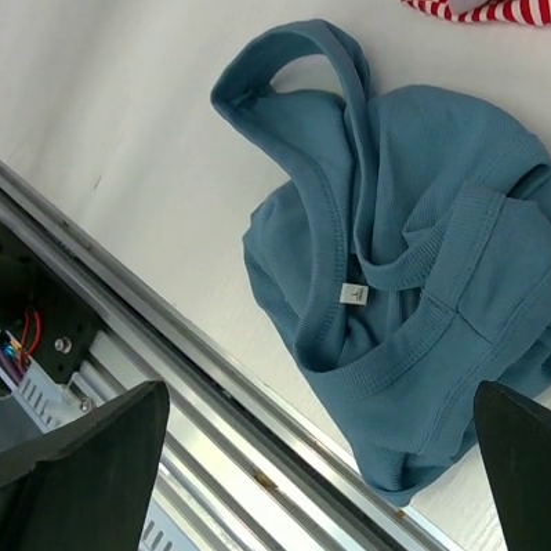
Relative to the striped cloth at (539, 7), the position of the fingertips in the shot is lower.
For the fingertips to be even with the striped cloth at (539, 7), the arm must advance 23.7 centimeters.
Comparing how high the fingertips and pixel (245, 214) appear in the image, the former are lower.
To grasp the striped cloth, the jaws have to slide right.
